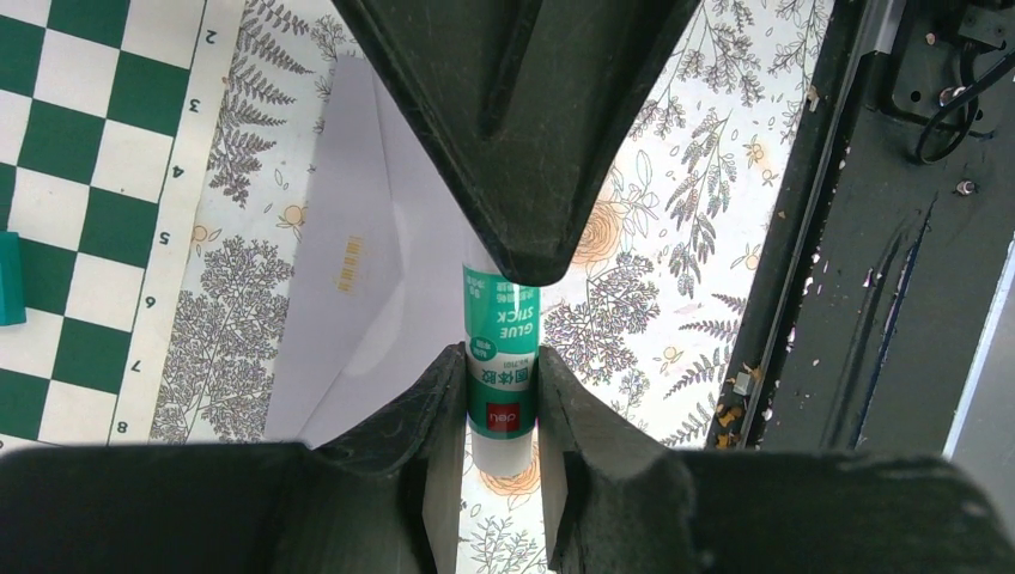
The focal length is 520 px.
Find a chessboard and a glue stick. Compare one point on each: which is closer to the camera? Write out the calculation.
Chessboard: pixel (114, 65), depth ≈ 27.1 cm
Glue stick: pixel (502, 301), depth ≈ 12.1 cm
Compare the depths: 12.1 < 27.1
Answer: glue stick
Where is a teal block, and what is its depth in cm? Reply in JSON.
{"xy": [12, 289], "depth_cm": 27.2}
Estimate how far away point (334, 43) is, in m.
0.278
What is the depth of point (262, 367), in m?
0.294
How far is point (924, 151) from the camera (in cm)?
30.3
